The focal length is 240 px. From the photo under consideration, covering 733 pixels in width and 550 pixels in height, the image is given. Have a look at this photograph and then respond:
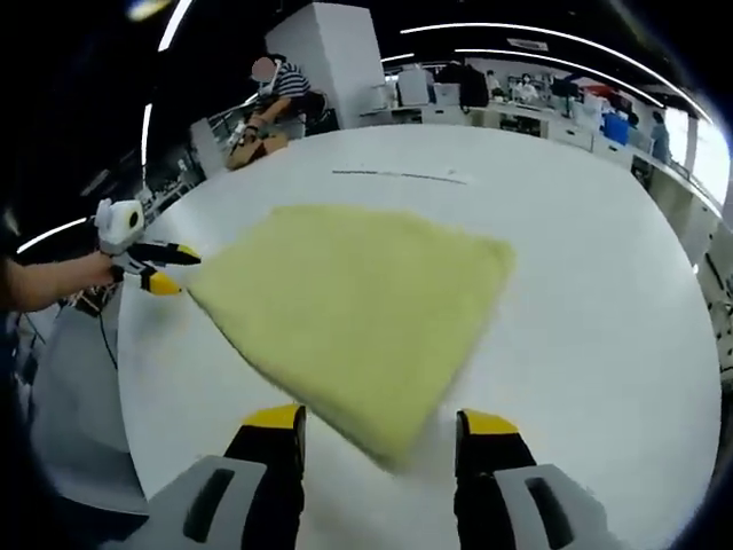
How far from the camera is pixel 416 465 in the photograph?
107 mm

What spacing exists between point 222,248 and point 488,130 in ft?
2.849

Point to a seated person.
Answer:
(275, 103)

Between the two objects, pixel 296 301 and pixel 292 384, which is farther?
pixel 296 301

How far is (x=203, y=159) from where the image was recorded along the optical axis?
368.1 cm

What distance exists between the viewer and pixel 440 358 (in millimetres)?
147

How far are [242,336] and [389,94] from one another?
287.6 cm

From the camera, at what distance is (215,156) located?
384.0 centimetres

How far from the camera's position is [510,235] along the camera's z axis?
22.4cm

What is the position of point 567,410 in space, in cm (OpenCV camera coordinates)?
(11.8, 7.0, 10.2)

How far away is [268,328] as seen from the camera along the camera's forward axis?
18.9cm

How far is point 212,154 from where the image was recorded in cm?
376.2

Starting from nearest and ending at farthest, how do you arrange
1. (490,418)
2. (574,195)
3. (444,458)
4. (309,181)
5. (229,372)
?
(490,418) → (444,458) → (229,372) → (574,195) → (309,181)

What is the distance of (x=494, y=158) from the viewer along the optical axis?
1.315ft

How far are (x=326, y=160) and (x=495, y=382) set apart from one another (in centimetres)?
63.2

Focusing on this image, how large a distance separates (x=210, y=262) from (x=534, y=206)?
0.465 meters

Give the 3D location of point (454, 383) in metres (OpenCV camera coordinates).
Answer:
(0.048, 0.053, 0.137)

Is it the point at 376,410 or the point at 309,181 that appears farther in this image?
the point at 309,181
